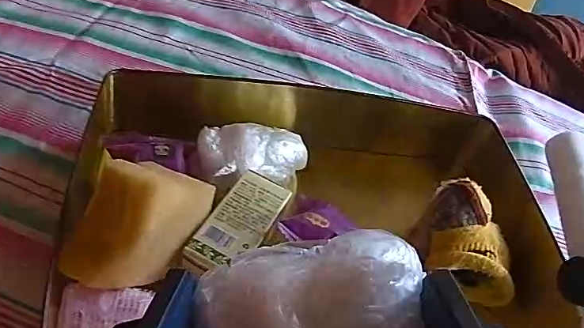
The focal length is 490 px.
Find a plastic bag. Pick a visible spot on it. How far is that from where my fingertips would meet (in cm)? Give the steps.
Where the fingertips would meet: pixel (306, 275), depth ≈ 13.1 cm
Plastic bag: pixel (232, 151), depth ≈ 28.0 cm
Ahead = object depth - fingertip depth = 28.0 - 13.1 = 14.9 cm
Right of the fingertips ≈ -4.3 cm
Down from the fingertips ≈ -3.3 cm
Straight-line distance = sqrt(ahead^2 + right^2 + down^2) = sqrt(14.9^2 + (-4.3)^2 + (-3.3)^2) = 15.9 cm
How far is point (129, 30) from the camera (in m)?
0.39
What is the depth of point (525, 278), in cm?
29.0
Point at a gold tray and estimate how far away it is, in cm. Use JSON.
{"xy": [381, 155], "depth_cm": 36.0}
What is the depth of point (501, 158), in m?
0.33
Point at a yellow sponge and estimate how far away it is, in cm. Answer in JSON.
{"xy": [144, 212], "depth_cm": 19.1}
